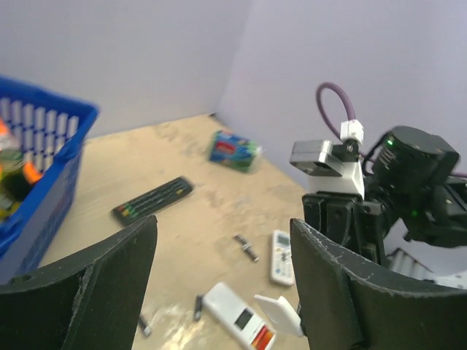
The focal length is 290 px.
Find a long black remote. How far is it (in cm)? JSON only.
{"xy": [148, 203], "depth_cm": 58.5}
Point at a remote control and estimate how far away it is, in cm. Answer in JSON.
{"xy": [282, 275], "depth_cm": 56.1}
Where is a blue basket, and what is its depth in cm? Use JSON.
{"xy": [51, 123], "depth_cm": 46.7}
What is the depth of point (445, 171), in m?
0.298
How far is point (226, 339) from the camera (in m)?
0.455
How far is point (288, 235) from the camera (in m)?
0.652
